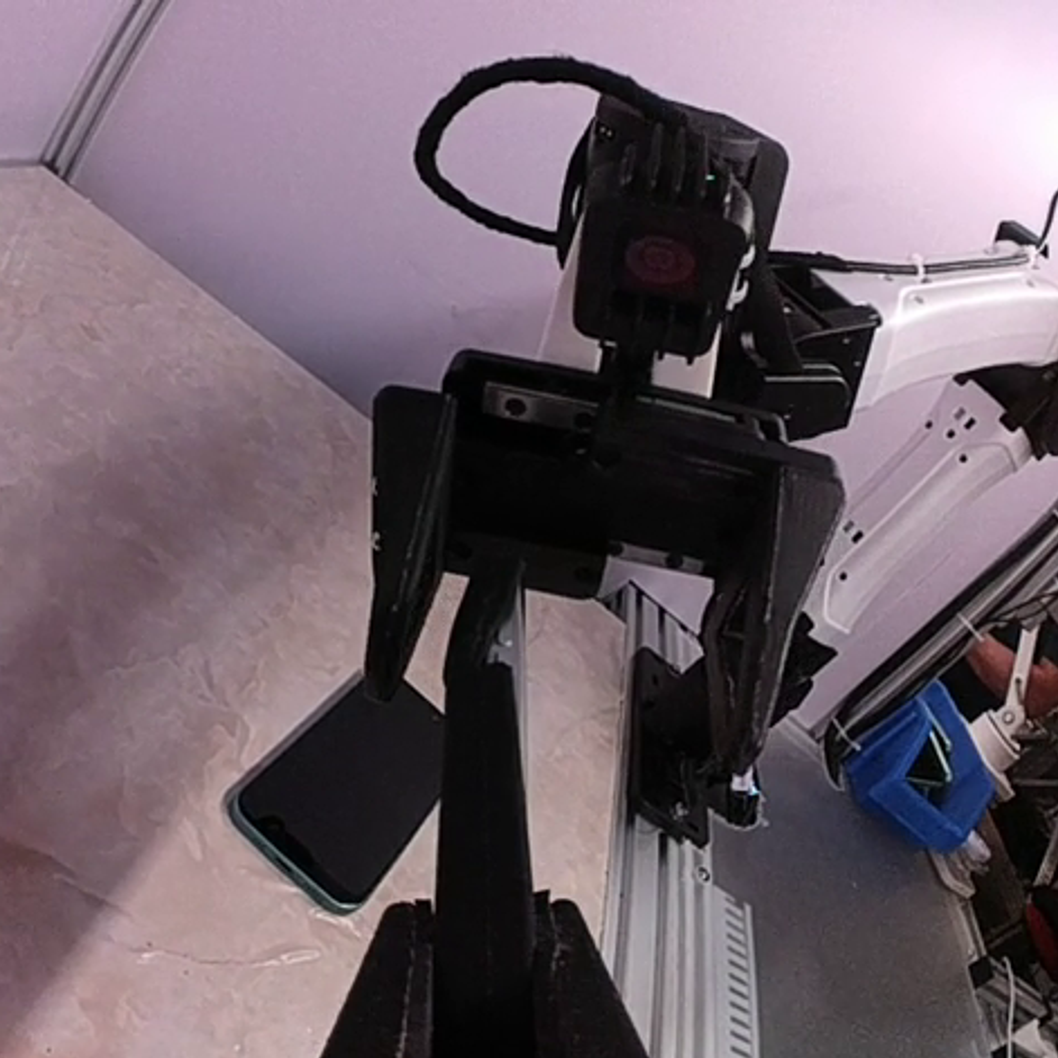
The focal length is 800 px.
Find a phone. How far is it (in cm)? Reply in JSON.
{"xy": [333, 807], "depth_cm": 34.0}
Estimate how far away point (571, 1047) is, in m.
0.061
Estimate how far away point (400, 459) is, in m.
0.199
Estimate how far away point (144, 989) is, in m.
0.227
